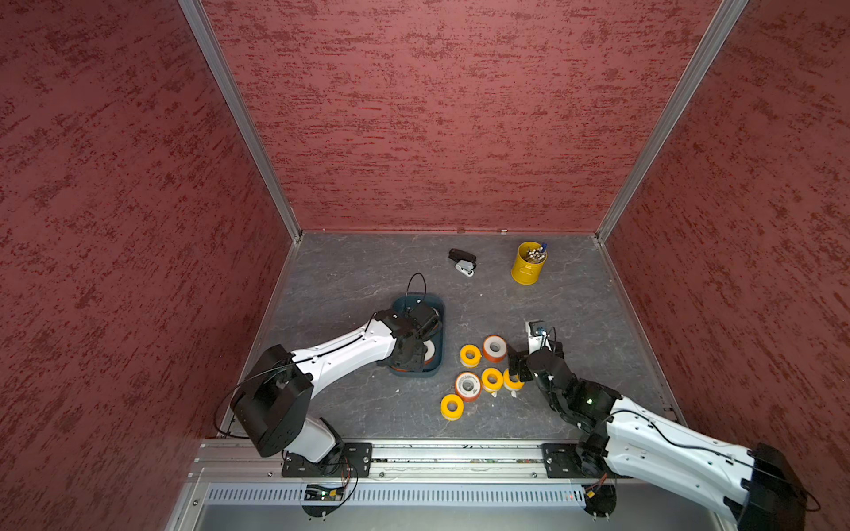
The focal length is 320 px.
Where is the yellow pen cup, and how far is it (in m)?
(531, 256), 0.942 m
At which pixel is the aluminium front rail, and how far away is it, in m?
(404, 463), 0.766 m
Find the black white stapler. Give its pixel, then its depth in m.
(465, 264), 1.102 m
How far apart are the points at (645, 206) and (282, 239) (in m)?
1.257
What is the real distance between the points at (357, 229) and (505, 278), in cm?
60.2
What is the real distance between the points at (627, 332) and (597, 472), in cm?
46.5
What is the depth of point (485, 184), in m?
1.096
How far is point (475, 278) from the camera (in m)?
1.103
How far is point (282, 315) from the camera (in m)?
1.022
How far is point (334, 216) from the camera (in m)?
1.216
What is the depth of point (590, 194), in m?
1.128
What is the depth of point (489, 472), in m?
0.744
